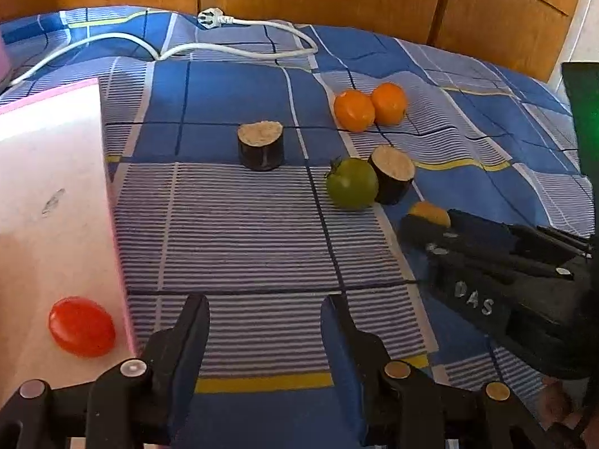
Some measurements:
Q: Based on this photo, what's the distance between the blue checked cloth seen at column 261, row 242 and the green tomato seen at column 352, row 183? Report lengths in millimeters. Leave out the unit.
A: 64
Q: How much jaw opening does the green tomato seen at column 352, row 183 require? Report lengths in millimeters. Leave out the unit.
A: 33
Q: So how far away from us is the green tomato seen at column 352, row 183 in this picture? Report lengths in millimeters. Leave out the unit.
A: 202
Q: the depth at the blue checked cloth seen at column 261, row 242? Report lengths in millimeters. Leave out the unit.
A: 194
